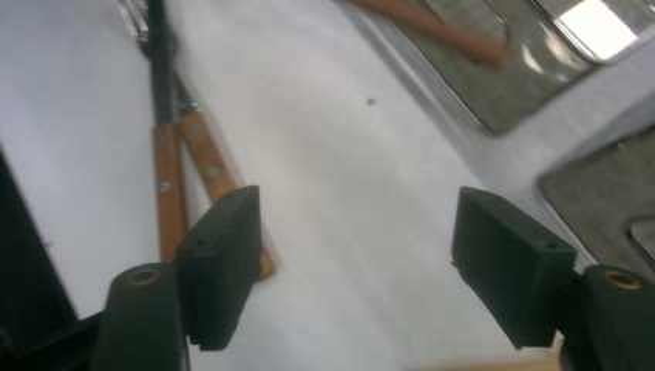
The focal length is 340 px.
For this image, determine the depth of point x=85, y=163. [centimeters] 18.7 centimeters
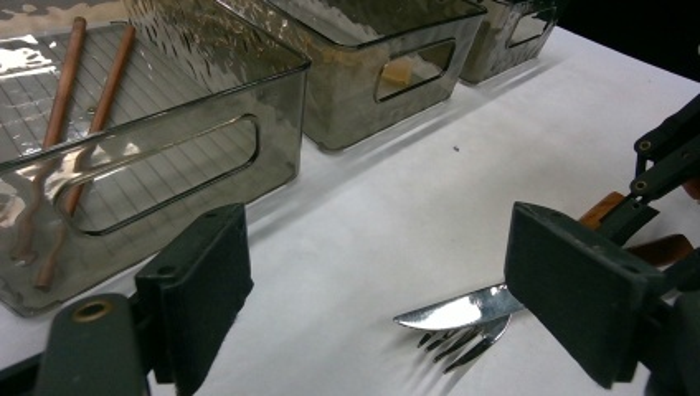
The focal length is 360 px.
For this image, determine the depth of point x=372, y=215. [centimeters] 21.5 centimeters
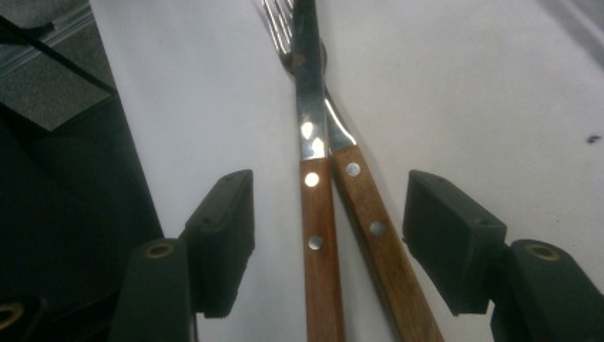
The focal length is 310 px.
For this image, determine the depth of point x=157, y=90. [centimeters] 17.6 centimeters
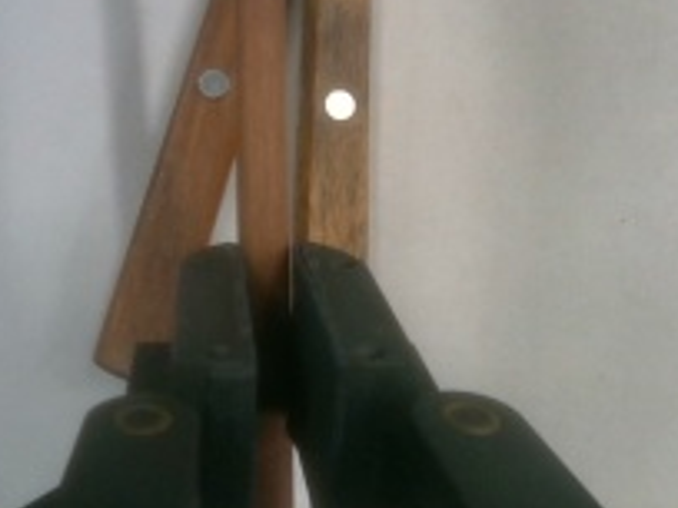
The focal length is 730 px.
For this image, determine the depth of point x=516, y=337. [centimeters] 17.5 centimeters
